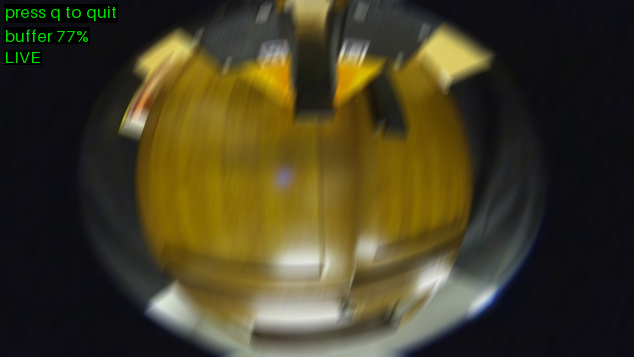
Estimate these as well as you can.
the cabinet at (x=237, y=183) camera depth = 13.7 cm
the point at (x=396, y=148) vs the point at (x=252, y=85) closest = the point at (x=252, y=85)
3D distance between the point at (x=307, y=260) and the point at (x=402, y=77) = 32.5 cm
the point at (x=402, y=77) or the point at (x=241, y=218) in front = the point at (x=241, y=218)
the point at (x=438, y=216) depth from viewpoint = 18.1 cm
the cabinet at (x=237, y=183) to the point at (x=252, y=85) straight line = 12.5 cm
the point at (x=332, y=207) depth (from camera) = 14.6 cm
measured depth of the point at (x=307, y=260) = 14.2 cm
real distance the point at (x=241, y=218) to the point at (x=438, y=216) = 26.4 cm
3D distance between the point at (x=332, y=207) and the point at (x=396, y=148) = 11.3 cm
